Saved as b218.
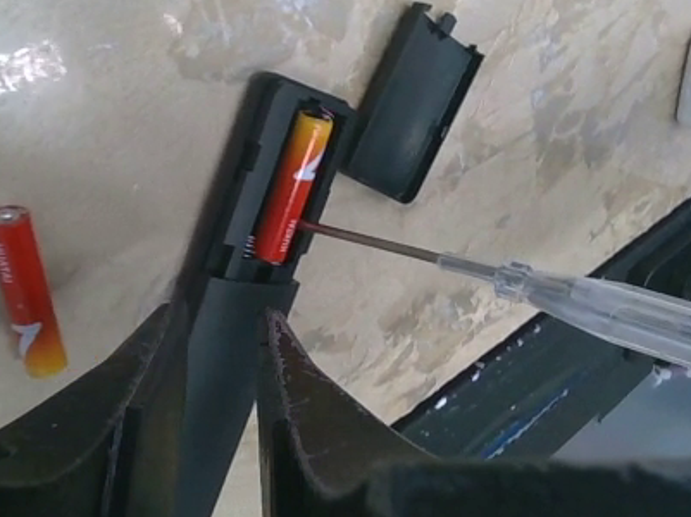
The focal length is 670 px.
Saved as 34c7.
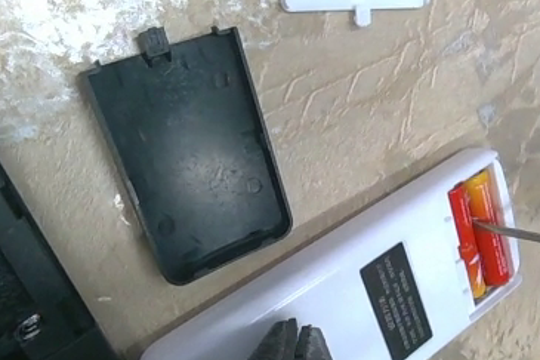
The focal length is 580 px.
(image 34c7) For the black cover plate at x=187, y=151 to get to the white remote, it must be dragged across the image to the right.
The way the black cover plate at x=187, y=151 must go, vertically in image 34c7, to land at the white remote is down.
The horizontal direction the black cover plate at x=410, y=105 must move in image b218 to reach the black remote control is left.
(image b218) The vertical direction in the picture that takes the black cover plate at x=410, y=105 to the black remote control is down.
